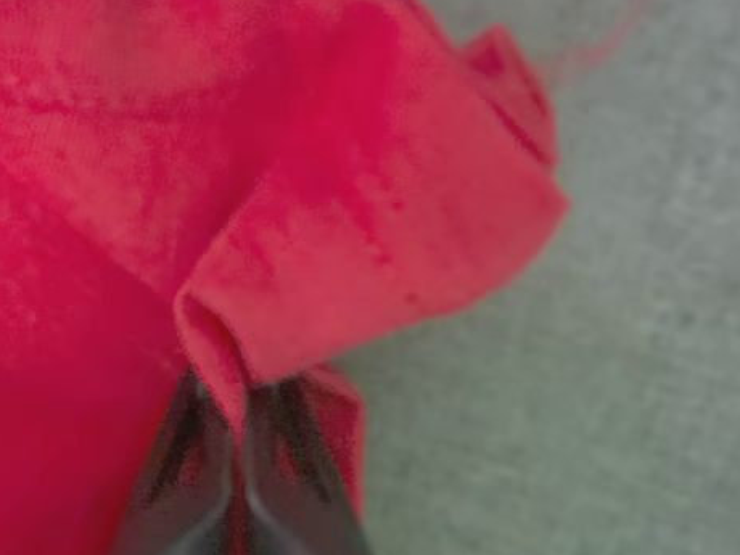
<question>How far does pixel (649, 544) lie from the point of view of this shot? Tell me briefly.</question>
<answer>The depth of pixel (649, 544) is 111 millimeters.</answer>
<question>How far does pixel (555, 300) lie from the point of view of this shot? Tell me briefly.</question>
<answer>The depth of pixel (555, 300) is 105 millimeters.</answer>
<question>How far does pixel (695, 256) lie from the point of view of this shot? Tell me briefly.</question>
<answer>The depth of pixel (695, 256) is 107 millimeters.</answer>
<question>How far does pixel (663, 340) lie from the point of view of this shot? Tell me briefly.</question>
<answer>The depth of pixel (663, 340) is 108 millimeters.</answer>
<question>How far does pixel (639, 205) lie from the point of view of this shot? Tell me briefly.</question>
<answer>The depth of pixel (639, 205) is 105 millimeters.</answer>
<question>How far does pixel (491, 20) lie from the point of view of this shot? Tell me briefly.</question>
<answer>The depth of pixel (491, 20) is 100 millimeters.</answer>
